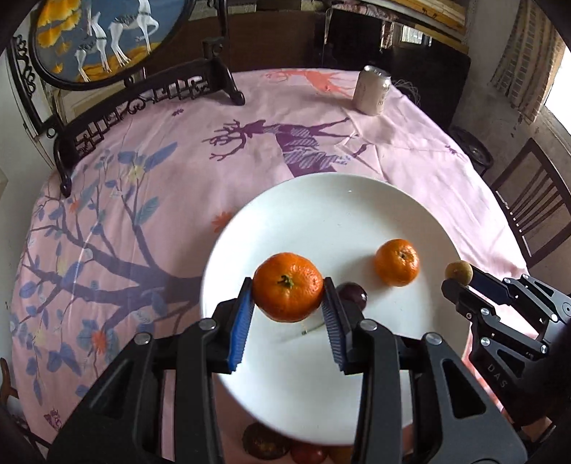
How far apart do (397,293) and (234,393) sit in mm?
170

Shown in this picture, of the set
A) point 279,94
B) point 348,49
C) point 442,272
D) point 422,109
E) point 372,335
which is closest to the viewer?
point 372,335

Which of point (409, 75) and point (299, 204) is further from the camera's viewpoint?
point (409, 75)

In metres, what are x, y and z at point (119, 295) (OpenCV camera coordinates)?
(-0.176, 0.069, 0.181)

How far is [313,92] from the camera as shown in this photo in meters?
0.399

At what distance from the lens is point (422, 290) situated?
196 millimetres

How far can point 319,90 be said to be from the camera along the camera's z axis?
410 mm

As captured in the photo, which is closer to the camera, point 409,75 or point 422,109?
point 422,109

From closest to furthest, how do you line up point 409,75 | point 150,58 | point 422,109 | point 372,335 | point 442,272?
point 372,335 → point 442,272 → point 150,58 → point 422,109 → point 409,75

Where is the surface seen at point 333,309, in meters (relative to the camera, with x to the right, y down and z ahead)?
(0.020, 0.033, 0.090)

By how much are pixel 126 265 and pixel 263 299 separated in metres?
0.188

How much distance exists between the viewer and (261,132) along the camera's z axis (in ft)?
1.015

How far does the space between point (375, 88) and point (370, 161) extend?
0.561ft

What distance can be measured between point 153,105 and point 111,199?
0.269 meters

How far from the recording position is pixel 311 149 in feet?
0.940

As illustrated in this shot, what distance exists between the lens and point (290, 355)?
16.5cm

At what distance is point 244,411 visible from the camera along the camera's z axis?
14.1 centimetres

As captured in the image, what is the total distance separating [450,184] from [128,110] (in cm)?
58.0

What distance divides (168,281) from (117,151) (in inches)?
10.93

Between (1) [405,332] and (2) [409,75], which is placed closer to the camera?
(1) [405,332]

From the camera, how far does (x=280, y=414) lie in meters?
0.124

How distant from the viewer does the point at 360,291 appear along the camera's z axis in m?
0.172

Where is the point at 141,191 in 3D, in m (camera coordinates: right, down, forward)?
(-0.191, -0.053, 0.247)
